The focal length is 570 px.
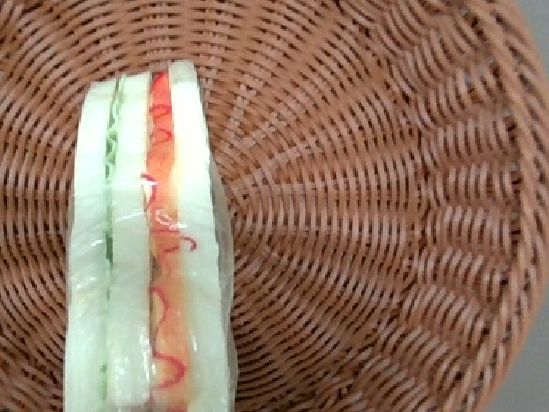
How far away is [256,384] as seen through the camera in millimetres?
277

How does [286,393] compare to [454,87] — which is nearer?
[454,87]

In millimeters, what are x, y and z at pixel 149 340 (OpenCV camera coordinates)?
(-37, 40, 166)

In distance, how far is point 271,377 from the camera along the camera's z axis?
277mm

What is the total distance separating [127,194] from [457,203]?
0.143 metres

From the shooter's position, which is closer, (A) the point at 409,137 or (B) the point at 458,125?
(B) the point at 458,125

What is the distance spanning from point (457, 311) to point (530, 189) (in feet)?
0.197

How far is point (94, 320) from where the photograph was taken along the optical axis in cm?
17.0

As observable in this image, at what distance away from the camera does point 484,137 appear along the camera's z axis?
0.777ft

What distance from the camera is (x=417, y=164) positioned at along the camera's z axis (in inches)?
10.51

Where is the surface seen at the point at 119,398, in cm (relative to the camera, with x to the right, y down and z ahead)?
(-4.4, 5.5, 15.7)

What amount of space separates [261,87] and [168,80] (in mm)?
51

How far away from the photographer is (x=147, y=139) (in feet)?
0.677

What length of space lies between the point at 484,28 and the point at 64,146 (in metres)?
0.180

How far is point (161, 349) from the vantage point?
0.541 feet

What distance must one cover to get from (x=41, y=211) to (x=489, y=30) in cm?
20.1

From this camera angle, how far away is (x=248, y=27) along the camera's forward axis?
0.840 ft

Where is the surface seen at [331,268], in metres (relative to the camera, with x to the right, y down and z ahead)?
(0.026, 0.029, 0.268)

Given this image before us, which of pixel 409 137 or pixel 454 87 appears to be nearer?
pixel 454 87

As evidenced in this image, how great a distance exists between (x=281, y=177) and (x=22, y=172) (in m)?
0.119

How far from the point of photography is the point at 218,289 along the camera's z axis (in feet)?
0.592
